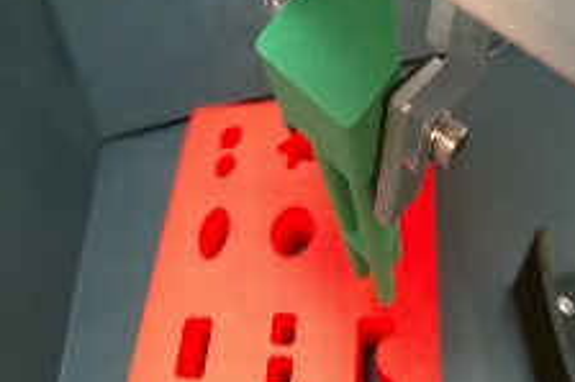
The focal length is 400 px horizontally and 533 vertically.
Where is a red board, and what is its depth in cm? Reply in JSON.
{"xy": [257, 332], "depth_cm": 30.1}
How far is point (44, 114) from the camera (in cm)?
41.3
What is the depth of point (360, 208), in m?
0.145
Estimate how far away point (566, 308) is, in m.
0.307
